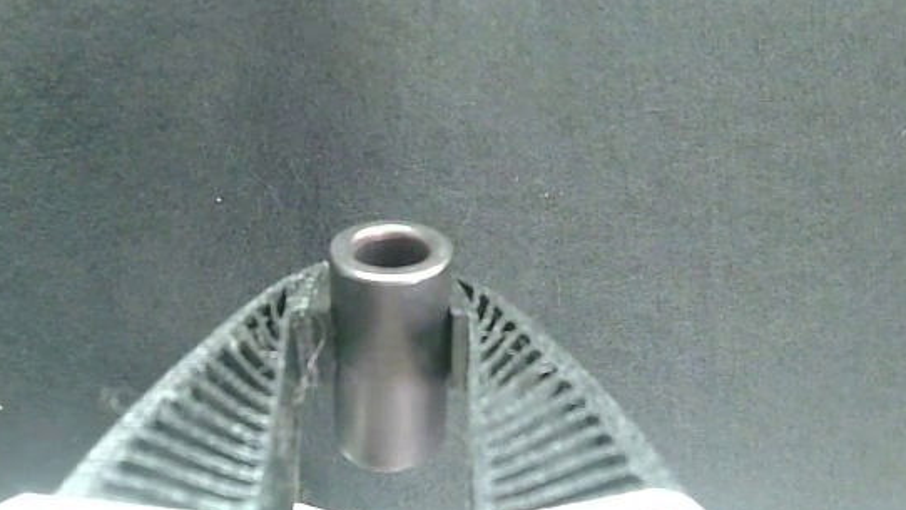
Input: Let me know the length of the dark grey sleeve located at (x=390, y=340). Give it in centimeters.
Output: 4.2
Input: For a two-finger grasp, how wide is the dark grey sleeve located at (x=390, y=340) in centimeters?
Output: 1.9
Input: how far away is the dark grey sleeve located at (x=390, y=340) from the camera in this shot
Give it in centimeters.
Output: 11.9
